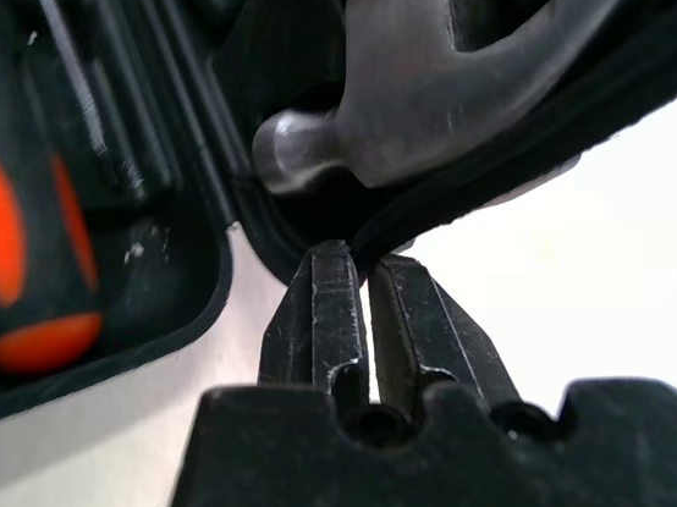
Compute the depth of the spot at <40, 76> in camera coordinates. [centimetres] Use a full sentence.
The distance between the lens and the spot at <40, 76> is 13.4 cm.
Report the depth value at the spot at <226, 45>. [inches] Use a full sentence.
The depth of the spot at <226, 45> is 6.0 in.
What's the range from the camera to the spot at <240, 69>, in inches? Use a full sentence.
The spot at <240, 69> lies at roughly 5.7 in from the camera.
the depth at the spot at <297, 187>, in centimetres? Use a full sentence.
From the viewpoint of this photo, the spot at <297, 187> is 13.2 cm away.
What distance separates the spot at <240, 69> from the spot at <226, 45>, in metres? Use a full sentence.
In the real scene, the spot at <240, 69> and the spot at <226, 45> are separated by 0.013 m, point to point.
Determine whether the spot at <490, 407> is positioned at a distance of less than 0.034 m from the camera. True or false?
False.
